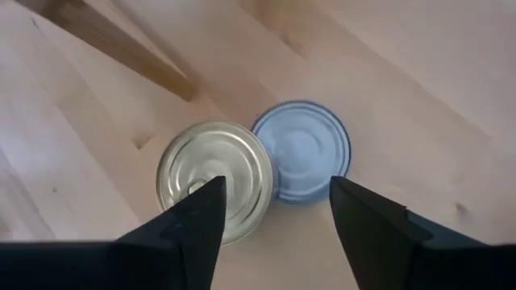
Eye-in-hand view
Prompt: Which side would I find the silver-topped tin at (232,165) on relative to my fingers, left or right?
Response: Left

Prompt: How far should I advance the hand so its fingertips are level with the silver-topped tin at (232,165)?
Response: 66 millimeters

